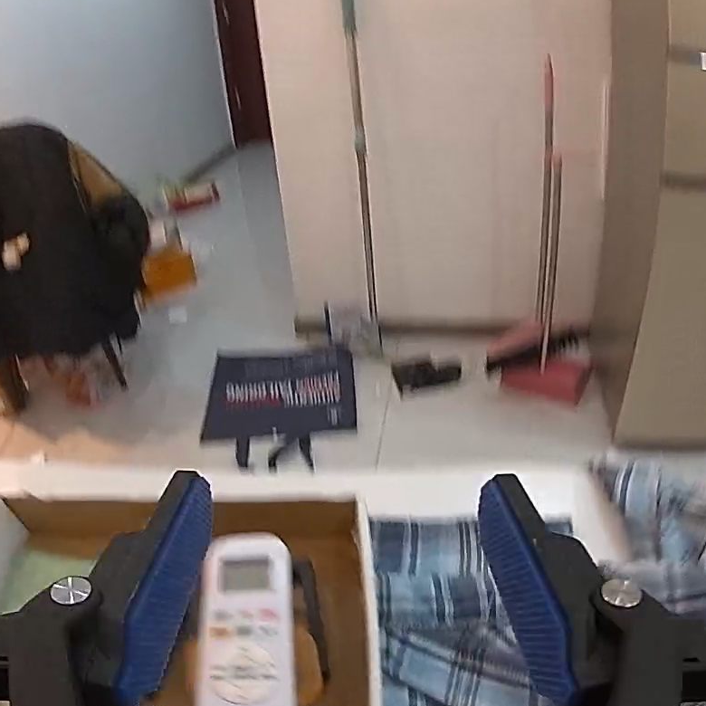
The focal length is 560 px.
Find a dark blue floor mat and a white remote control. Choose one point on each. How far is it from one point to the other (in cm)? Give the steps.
Dark blue floor mat: pixel (284, 394), depth: about 161.3 cm
White remote control: pixel (245, 677), depth: about 19.8 cm
Offset across the image: about 12.3 cm
Depth offset = 161.3 - 19.8 = 141.5 cm
Total distance = sqrt(offset across the image^2 + depth offset^2) = sqrt(12.3^2 + 141.5^2) = 142.0 cm
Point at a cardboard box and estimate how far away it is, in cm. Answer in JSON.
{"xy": [363, 605], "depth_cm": 25.8}
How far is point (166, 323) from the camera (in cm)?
203.0
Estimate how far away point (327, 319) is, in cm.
180.4
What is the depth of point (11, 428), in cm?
157.9
